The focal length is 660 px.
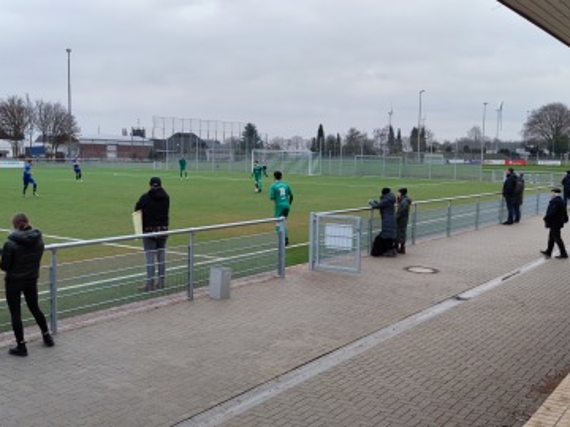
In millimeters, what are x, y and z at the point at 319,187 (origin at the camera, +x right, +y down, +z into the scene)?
(2013, -1544, 38813)

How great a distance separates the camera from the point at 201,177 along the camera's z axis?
1879 inches

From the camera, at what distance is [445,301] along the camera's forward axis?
32.5 ft

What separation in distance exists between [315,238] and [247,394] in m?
6.20

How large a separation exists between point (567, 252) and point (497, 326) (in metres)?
7.94

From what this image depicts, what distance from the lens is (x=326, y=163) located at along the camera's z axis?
199ft

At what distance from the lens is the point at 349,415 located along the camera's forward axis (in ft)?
17.9

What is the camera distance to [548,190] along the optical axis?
30.2 metres

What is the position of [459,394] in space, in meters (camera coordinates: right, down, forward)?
(1.59, 1.65, 5.98)

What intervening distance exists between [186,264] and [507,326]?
451 cm

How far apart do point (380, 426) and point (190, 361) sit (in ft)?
7.55

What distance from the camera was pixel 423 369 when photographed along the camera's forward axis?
6668 mm

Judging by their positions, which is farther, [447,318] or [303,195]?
[303,195]

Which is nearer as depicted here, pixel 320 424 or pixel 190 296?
pixel 320 424

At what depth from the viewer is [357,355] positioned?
7.13 meters

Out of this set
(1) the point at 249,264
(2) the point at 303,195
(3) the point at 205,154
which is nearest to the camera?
(1) the point at 249,264

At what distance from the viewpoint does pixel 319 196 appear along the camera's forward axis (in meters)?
30.9

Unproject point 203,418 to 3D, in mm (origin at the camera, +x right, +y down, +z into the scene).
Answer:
(-667, 1677, 5367)

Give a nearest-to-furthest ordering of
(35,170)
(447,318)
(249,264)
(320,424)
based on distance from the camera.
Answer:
1. (320,424)
2. (447,318)
3. (249,264)
4. (35,170)

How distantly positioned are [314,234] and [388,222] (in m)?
2.34

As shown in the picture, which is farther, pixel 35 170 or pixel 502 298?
pixel 35 170

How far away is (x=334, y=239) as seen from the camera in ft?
39.0

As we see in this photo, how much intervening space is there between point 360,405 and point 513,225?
16673 millimetres
